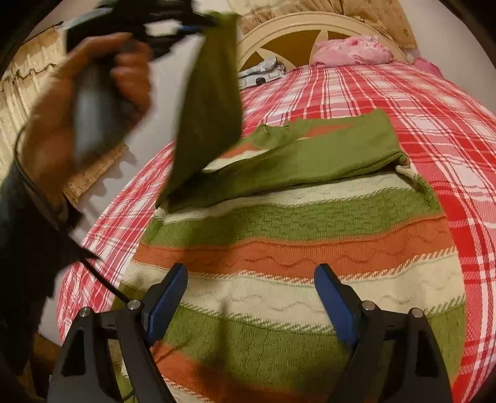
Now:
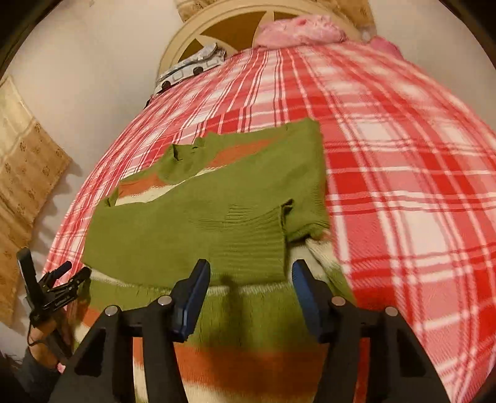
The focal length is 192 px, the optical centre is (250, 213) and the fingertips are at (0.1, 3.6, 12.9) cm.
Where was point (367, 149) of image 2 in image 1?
[421, 133]
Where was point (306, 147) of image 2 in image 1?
[382, 124]
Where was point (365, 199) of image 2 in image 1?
[426, 155]
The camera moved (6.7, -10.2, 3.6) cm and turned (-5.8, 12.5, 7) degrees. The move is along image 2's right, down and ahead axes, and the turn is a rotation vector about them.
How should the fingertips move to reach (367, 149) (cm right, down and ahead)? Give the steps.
In image 1: (421, 133)
Lens distortion: too large to triangulate
Depth ≈ 19.2 cm
Right of the camera ≈ 14.3 cm
Down from the camera ≈ -7.8 cm
Offset = (right, down, depth) - fingertips = (14.3, -7.8, 19.2) - (0.1, 3.6, 12.9) = (14.2, -11.4, 6.3) cm
Between the fingers? no
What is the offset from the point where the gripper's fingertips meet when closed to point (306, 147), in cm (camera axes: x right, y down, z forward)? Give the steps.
In image 1: (382, 124)
Lens distortion: too large to triangulate
Depth ≈ 18.8 cm
Right of the camera ≈ 6.0 cm
Down from the camera ≈ -6.9 cm
Offset = (right, down, depth) - fingertips = (6.0, -6.9, 18.8) - (0.1, 3.6, 12.9) = (5.9, -10.5, 5.9) cm
Between the fingers? no
